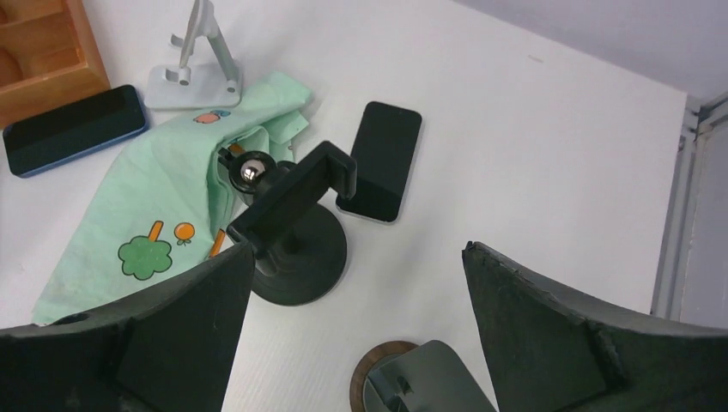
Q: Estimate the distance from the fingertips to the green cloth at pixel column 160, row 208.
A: 32.0 centimeters
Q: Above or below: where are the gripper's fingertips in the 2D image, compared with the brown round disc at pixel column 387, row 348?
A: above
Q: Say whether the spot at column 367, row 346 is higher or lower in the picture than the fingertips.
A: lower
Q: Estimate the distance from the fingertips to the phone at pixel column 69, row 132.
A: 43.5 centimeters
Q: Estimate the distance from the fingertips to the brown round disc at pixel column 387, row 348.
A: 24.1 centimeters
